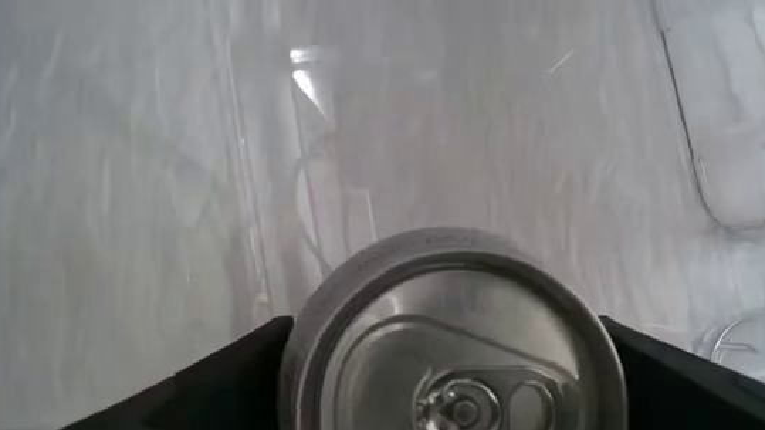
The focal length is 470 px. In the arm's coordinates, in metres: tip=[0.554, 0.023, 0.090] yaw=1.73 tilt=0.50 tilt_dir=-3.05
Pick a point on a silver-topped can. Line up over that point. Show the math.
Silver-topped can: at (453, 410)
Going straight down, the gripper lands at: (446, 336)
Gap right in the image ≈ -0.003 m
Gap up in the image ≈ -0.011 m
Image right, in the arm's axes = (cos(yaw), sin(yaw)) = (cos(1.73), sin(1.73)) = (-0.159, 0.987)
Image up, in the arm's axes = (-sin(yaw), cos(yaw)) = (-0.987, -0.159)
Move = gap right × image right + gap up × image up = -0.003 × (-0.159, 0.987) + (-0.011) × (-0.987, -0.159) = (0.011, -0.001) m
Target = tip + move = (0.554, 0.023) + (0.011, -0.001) = (0.565, 0.022) m
Distance to move = √(0.011² + (-0.001)²) = 0.011 m
Lined up before moving (within 0.02 m)? 0.011 < 0.02, so yes
